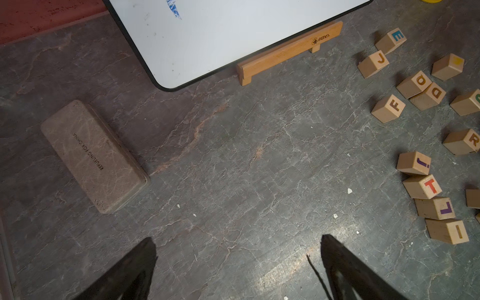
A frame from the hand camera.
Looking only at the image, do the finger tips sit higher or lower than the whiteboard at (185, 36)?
lower
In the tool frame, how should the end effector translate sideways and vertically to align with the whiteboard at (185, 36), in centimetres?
left 6.4, then up 11.0
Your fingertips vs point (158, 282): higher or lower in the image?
higher
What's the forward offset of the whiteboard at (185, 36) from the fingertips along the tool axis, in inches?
7.1
